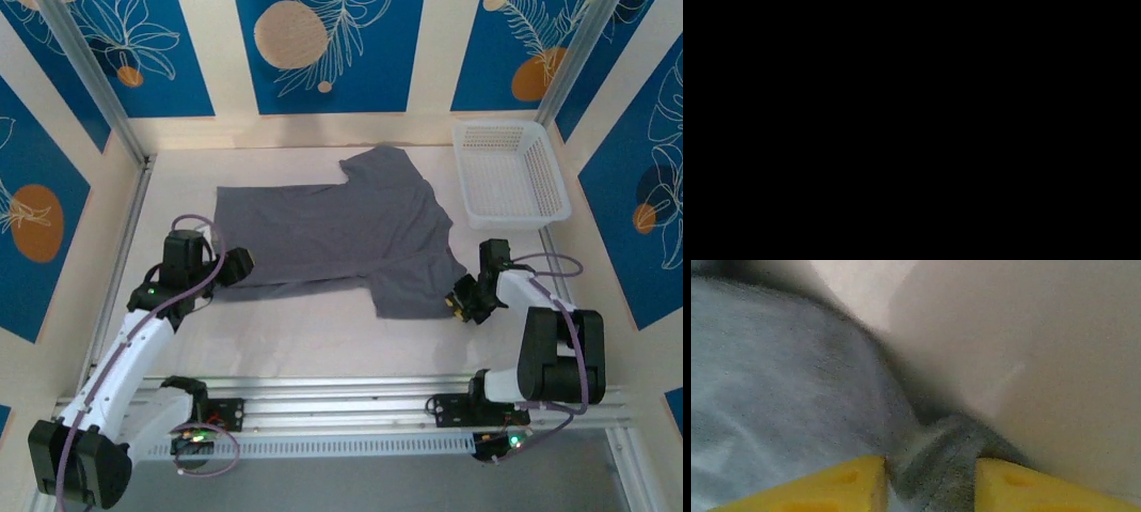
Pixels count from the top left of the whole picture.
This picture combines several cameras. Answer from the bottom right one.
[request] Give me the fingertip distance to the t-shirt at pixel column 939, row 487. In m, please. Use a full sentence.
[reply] The straight-line distance between the gripper tips and the t-shirt at pixel column 939, row 487 is 0.010 m.
